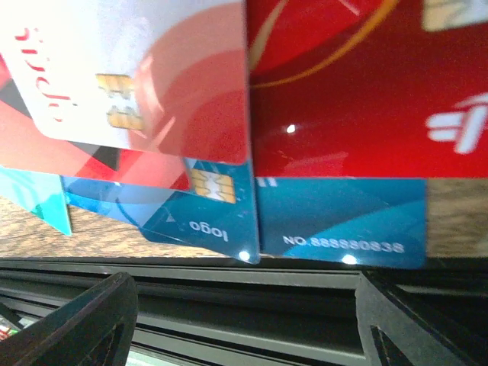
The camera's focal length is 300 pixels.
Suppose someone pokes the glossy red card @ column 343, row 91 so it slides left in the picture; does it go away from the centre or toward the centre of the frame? toward the centre
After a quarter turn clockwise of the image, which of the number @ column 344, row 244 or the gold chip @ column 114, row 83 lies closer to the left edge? the number
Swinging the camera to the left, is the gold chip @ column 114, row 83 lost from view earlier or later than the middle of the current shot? later
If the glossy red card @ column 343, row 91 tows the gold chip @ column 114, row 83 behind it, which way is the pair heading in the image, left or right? right
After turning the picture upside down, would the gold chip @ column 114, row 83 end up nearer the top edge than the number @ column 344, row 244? no
